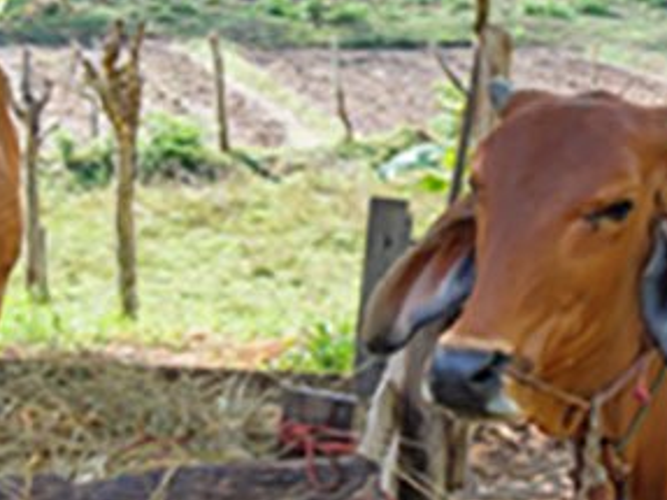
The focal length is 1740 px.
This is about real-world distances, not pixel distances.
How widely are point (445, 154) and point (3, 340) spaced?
287 inches

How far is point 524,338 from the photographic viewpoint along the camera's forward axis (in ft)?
9.82

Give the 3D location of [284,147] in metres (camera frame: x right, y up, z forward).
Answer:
(-0.53, 1.11, 19.05)

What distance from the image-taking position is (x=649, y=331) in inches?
123

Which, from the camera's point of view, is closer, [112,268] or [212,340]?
[212,340]

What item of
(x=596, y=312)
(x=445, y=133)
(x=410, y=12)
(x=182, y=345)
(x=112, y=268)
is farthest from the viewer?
(x=410, y=12)

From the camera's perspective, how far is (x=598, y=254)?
10.1 ft

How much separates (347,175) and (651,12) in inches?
637

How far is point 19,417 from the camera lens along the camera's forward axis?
3.72 metres

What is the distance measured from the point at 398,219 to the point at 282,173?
45.3 feet

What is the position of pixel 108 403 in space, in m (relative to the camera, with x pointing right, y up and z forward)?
(-0.50, -0.34, 3.88)

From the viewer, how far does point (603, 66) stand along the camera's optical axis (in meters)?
25.3

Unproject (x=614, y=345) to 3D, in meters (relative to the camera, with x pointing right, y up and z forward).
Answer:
(0.52, -0.18, 3.19)

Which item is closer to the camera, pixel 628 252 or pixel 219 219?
pixel 628 252

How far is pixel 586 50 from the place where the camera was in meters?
26.8

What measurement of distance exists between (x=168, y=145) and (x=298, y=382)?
1406 cm

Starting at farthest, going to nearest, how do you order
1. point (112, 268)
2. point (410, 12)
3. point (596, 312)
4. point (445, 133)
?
point (410, 12)
point (445, 133)
point (112, 268)
point (596, 312)

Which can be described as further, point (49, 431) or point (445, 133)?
point (445, 133)

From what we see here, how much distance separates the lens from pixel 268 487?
10.2ft

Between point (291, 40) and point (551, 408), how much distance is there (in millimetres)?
24598

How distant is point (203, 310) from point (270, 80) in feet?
40.2

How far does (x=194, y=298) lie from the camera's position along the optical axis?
12.8m

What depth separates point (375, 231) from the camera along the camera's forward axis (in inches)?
159
